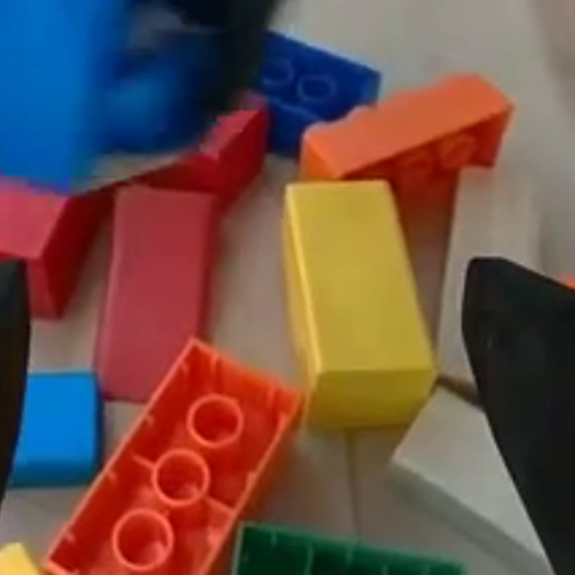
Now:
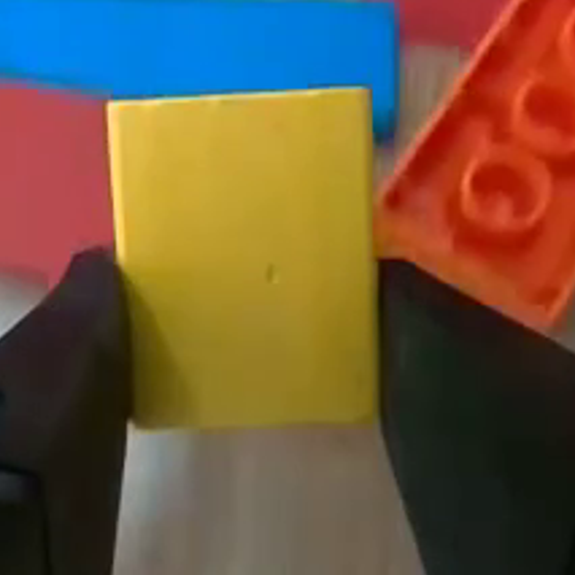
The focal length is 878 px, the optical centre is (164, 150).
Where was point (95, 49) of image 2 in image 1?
out of view
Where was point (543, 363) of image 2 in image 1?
on the gripper
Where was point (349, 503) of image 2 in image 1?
out of view
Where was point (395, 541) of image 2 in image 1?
out of view
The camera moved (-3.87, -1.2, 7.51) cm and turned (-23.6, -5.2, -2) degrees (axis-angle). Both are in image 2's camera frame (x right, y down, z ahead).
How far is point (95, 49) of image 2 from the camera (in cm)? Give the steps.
Same point in image 1: out of view, so can't triangulate
Estimated depth ≈ 15.6 cm
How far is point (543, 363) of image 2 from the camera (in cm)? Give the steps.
Same point in image 1: it moves with the camera, so can't triangulate
Estimated depth ≈ 7.5 cm
